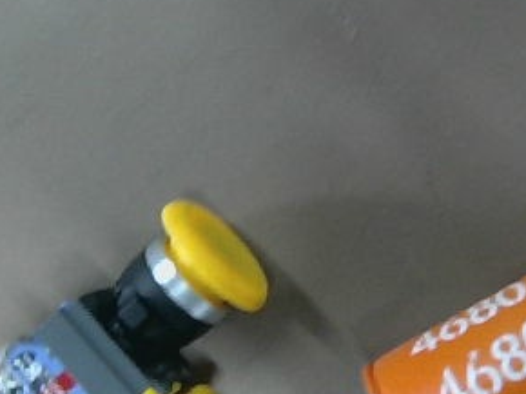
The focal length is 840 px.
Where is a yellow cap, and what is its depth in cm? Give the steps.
Position in the image: (209, 253)
Edges: (168, 206), (256, 309)
Apparent span = √((256 − 168)² + (309 − 206)²) = 135 px
Physical span ≈ 3.7 cm
Distance from the camera = focal length × physical span ÷ apparent span = 840 × 3.7 ÷ 135 = 23.0 cm
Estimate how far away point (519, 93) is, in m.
0.254
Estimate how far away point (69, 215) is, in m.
0.257
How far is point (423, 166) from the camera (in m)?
0.254
